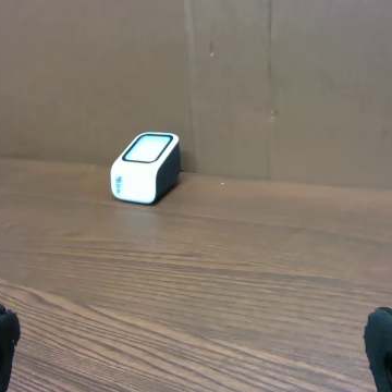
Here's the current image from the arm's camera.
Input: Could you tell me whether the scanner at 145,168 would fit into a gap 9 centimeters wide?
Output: No.
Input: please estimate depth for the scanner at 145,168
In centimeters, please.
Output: The camera is 57.5 centimeters from the scanner at 145,168.
